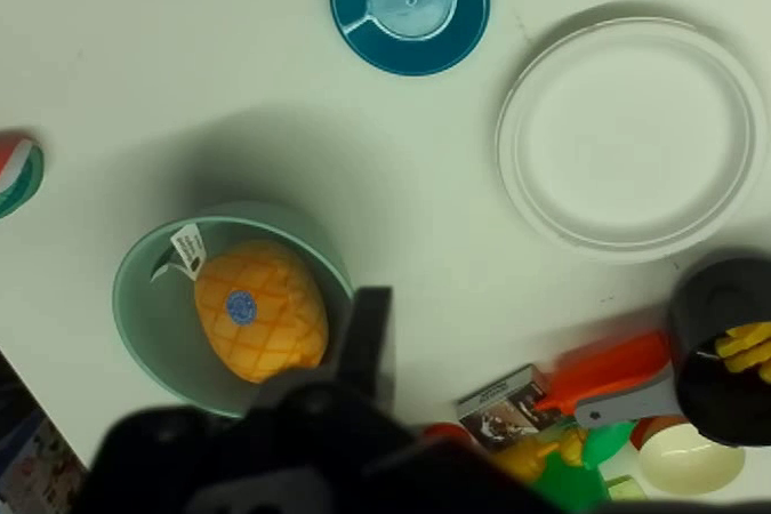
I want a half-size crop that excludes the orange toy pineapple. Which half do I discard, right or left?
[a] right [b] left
[b]
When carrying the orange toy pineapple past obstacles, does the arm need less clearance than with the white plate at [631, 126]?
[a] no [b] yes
[b]
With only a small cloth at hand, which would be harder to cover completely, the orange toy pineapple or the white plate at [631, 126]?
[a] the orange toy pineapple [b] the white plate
[b]
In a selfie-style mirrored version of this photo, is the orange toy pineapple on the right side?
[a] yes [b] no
[a]
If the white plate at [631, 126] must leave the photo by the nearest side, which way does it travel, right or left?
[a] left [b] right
[b]
